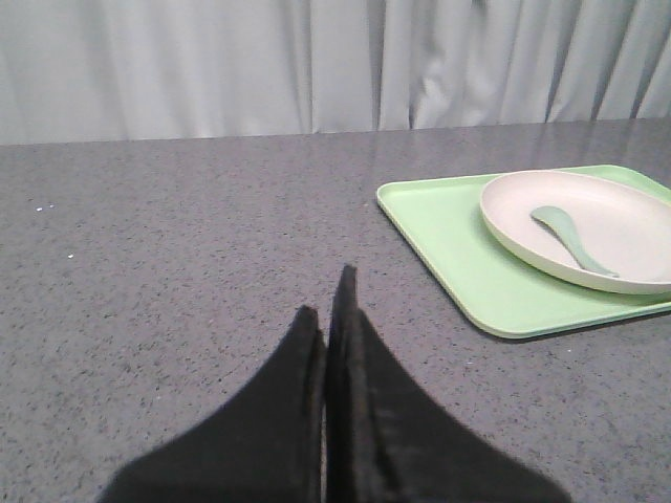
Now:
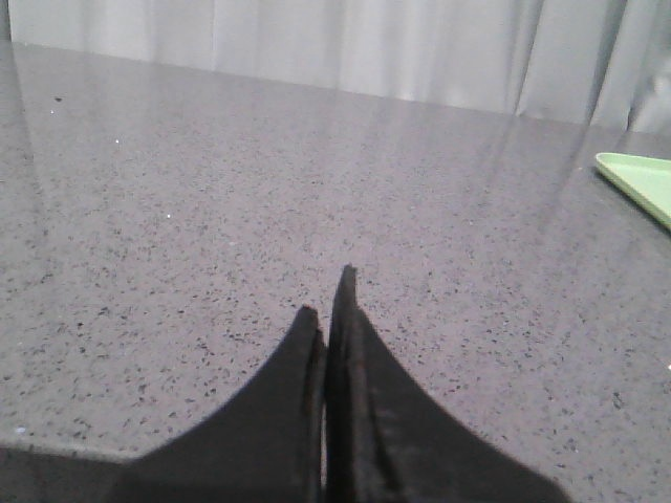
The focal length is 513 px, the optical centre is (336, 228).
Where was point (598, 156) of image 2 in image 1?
[379, 190]
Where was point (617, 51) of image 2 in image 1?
[386, 63]
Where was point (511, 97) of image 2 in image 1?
[304, 118]
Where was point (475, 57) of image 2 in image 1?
[261, 86]
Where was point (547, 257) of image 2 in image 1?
hidden
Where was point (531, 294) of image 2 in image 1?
hidden
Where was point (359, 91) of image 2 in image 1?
[152, 137]
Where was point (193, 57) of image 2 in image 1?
out of view
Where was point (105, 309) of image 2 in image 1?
out of view
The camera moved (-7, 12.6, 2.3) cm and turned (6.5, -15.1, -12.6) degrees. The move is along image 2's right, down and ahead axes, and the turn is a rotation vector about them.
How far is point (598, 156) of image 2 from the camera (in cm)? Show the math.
In image 1: (379, 190)
Lens distortion: small
Corrected for the turn = (379, 190) rotated by (-6.5, 15.1, 12.6) degrees = (522, 274)
Disparity in y = 274 − 156 = 118 px
Pixels from centre = 274 − 228 = 46 px
Depth = (focal length × move down − pixels from centre × move ahead) ÷ disparity = (513 × 12.6 − 46 × 2.3) ÷ 118 = (6463.8 − 105.8) ÷ 118 = 6358 ÷ 118 = 53.9 cm
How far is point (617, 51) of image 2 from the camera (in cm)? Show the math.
In image 1: (386, 63)
Lens distortion: small
Corrected for the turn = (386, 63) rotated by (-6.5, 15.1, 12.6) degrees = (556, 146)
Disparity in y = 146 − 51 = 95 px
Pixels from centre = 146 − 228 = -82 px
Depth = (focal length × move down − pixels from centre × move ahead) ÷ disparity = (513 × 12.6 − (-82) × 2.3) ÷ 95 = (6463.8 − (-188.6)) ÷ 95 = 6652.4 ÷ 95 = 70.0 cm
